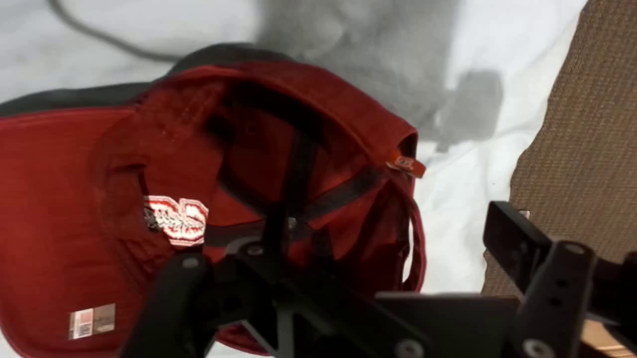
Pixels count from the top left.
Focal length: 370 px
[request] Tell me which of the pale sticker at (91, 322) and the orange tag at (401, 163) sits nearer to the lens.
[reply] The orange tag
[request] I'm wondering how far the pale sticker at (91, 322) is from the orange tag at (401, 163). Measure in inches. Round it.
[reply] 8 in
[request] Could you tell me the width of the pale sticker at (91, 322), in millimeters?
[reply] 16 mm
